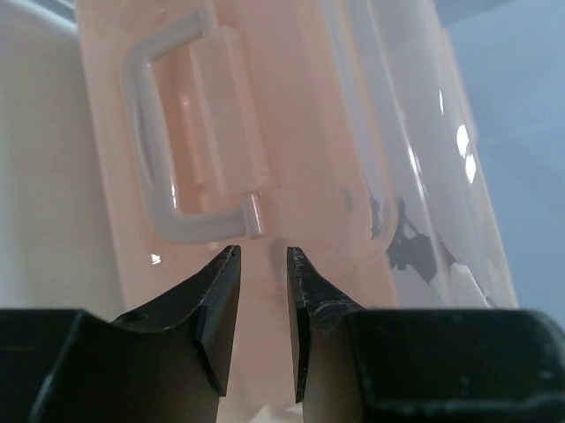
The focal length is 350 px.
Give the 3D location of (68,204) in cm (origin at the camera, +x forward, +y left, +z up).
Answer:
(31.0, 18.7, 0.9)

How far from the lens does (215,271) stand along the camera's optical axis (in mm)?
111

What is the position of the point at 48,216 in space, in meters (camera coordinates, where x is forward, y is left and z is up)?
(0.292, 0.193, -0.001)

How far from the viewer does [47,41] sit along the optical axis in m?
0.330

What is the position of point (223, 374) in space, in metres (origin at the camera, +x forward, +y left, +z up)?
(0.104, 0.016, -0.048)

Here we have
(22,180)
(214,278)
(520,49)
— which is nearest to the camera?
(214,278)

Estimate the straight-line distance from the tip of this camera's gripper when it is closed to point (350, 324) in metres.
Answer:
0.114

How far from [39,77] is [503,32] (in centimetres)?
60.2

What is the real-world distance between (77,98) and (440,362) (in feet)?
1.319

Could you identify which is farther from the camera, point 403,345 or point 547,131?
point 547,131

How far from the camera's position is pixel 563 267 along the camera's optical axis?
0.605 metres

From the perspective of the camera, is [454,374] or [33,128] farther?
[33,128]

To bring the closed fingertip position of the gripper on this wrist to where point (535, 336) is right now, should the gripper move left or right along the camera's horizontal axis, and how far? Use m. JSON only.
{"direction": "right", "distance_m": 0.030}

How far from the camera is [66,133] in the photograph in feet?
1.066

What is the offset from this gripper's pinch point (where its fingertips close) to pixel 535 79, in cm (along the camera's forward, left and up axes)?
(37.3, -40.1, 22.3)

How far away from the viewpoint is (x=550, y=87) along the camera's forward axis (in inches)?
20.60

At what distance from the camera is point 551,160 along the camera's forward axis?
0.563 metres

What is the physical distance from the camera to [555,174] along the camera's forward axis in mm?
569

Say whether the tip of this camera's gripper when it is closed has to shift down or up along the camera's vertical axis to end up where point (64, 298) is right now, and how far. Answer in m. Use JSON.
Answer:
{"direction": "down", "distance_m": 0.053}

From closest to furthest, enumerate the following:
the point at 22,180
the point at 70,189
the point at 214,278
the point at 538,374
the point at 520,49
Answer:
the point at 538,374, the point at 214,278, the point at 22,180, the point at 70,189, the point at 520,49

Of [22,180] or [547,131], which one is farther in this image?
[547,131]

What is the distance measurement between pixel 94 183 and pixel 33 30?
0.492 ft

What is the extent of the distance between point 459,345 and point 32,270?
31.8cm

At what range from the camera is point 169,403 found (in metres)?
0.063

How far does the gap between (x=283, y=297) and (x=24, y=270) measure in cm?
22.5

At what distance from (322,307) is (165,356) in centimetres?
4.0

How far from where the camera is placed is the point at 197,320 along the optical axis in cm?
7.6
